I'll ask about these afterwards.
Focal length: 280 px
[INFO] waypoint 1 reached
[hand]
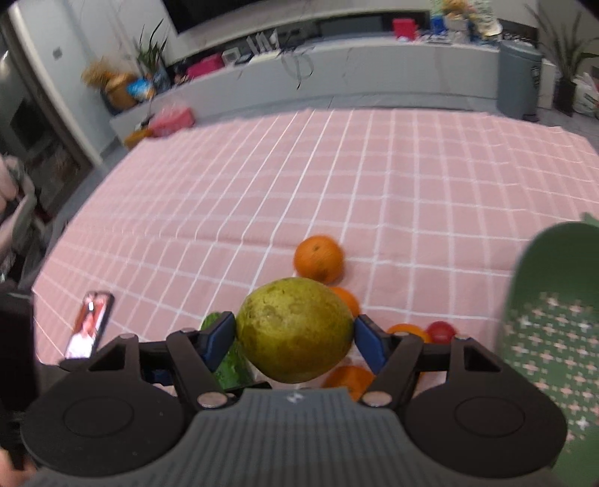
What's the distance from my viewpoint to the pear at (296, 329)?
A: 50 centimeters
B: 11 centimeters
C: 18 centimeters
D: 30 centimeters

B

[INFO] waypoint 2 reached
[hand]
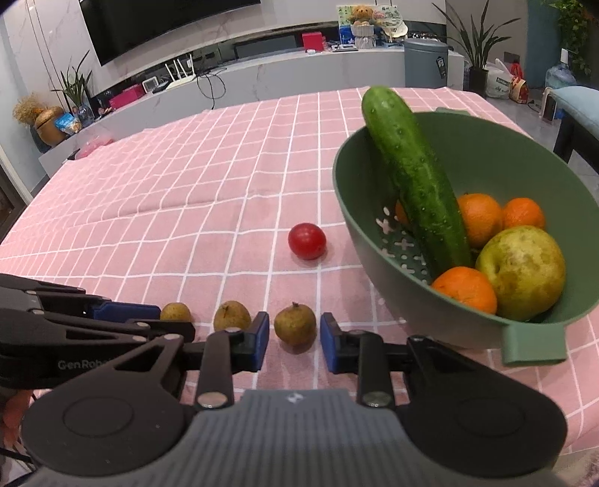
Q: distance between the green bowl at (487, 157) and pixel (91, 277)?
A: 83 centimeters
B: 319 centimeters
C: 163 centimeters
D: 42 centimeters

D

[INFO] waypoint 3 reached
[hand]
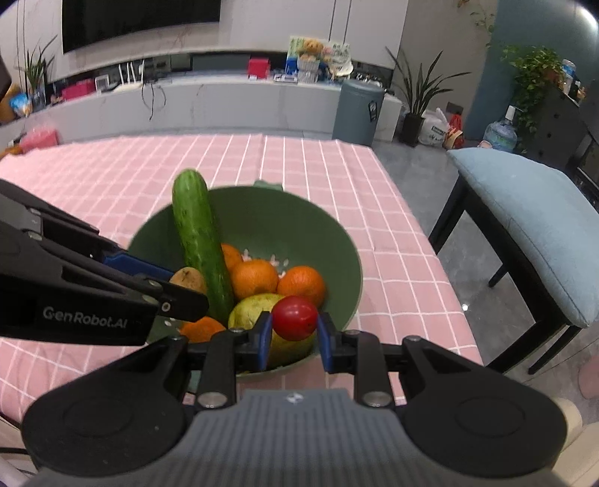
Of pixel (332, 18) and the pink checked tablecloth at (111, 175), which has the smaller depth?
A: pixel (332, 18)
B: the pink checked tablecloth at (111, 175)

B

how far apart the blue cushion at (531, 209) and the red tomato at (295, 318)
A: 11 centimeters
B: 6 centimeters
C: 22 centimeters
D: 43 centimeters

D

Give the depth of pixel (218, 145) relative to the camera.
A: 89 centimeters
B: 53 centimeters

B

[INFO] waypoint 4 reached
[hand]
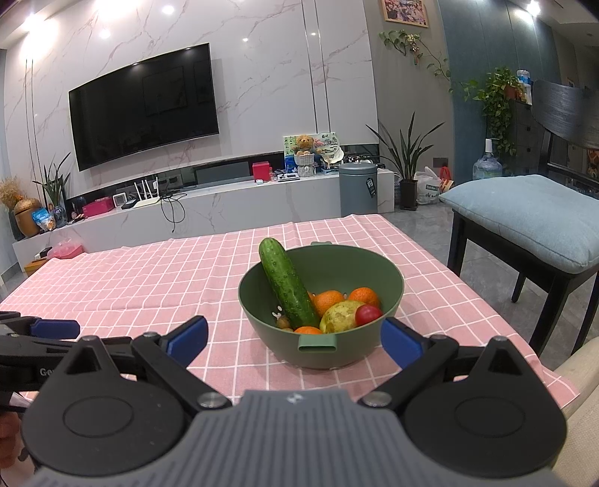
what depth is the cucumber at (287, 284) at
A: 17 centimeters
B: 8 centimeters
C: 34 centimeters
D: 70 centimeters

C

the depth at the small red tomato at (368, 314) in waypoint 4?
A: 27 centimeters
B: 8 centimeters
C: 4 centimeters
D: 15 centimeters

A

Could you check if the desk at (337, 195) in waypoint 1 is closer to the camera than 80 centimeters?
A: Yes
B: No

A

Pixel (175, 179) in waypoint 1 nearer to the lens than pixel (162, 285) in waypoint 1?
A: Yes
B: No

B

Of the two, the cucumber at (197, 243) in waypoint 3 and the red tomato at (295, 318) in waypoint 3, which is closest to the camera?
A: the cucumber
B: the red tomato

B

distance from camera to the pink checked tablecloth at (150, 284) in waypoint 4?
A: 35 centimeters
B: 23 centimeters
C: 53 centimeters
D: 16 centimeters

C

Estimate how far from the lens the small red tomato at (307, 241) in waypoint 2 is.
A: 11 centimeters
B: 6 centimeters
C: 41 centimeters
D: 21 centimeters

D

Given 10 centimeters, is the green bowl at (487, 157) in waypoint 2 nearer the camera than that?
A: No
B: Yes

A

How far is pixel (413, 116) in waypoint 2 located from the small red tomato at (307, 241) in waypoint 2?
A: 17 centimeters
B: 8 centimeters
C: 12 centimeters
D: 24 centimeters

C

